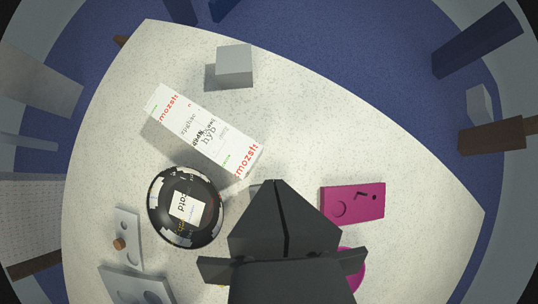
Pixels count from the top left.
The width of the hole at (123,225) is 17 millimetres.
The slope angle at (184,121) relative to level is 0 degrees.
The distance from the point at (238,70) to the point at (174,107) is 92 millimetres.
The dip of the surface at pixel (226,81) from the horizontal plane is 90 degrees.
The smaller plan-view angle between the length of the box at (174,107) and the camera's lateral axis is 32 degrees.
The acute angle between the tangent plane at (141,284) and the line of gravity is 90 degrees.
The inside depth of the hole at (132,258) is 6 millimetres.
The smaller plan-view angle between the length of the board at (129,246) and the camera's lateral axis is 84 degrees.
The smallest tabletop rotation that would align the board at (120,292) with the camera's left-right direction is 8 degrees.
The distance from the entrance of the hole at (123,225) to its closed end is 6 millimetres.
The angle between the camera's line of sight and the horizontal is 84 degrees.
